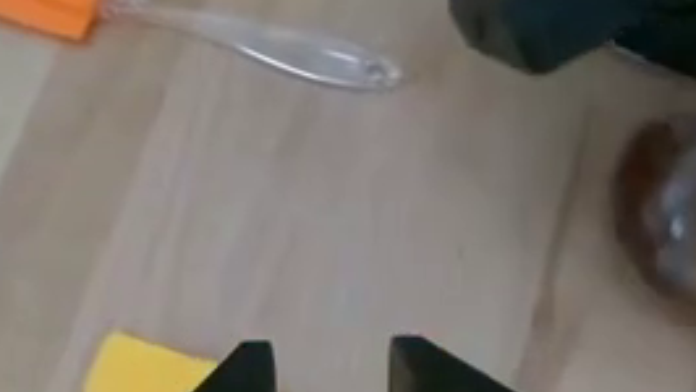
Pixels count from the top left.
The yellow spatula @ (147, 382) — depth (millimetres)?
257 mm

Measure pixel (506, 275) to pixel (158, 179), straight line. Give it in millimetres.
120 mm

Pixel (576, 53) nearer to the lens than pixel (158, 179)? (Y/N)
Y

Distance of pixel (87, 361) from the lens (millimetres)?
265 mm

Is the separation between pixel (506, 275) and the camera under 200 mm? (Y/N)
N

